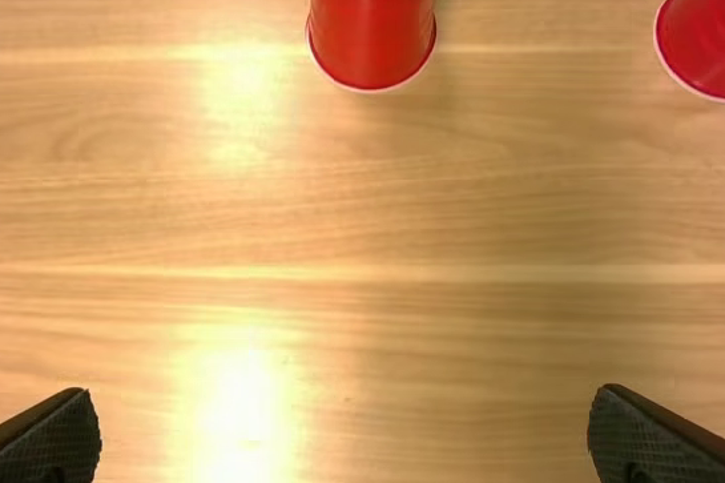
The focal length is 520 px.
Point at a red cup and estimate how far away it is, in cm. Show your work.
Location: (370, 24)
Edges: (311, 7), (433, 7)
Size in the image = 433 - 311 = 122 px
Physical size ≈ 7.7 cm
Distance from the camera = focal length · physical size / size in the image = 520 · 7.7 / 122 = 32.8 cm
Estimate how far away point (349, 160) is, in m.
0.37
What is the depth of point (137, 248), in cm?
36.2
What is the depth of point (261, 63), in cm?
38.2
